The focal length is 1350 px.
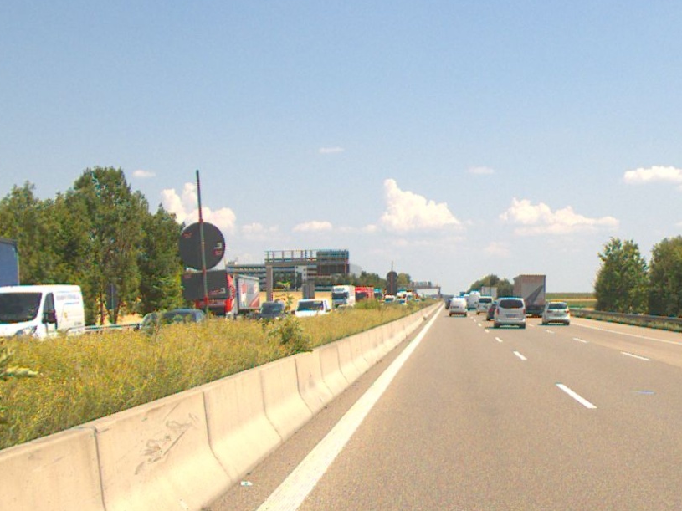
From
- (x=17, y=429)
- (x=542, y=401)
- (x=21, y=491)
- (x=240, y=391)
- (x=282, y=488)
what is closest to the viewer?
(x=21, y=491)

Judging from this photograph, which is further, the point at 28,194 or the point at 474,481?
the point at 28,194

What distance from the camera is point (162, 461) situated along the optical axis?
9677mm

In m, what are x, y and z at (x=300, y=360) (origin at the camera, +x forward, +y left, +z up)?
(18.99, 0.55, -1.39)

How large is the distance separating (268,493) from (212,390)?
117 cm

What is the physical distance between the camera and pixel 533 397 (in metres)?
22.6

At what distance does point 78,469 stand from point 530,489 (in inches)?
192

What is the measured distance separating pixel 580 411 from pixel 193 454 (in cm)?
1011

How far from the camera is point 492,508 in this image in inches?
405

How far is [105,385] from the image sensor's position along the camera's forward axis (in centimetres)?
992

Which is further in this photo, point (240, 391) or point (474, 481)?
point (240, 391)

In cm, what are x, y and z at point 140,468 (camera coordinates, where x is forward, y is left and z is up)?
(895, 130, -133)

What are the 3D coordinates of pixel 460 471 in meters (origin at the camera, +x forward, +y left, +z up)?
(12.51, -1.11, -1.92)

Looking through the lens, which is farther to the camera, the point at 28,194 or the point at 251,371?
the point at 28,194

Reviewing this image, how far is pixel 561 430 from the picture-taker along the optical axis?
16629 mm

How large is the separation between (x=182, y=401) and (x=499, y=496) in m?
2.62

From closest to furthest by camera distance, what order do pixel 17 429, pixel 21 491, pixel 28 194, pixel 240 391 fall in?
pixel 21 491, pixel 17 429, pixel 240 391, pixel 28 194

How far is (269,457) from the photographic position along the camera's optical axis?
13.7 metres

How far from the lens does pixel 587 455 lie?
13955mm

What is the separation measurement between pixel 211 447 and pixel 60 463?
4.26 meters

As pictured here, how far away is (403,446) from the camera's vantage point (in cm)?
1479

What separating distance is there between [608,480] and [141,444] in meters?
4.65

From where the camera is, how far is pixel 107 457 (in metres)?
8.17
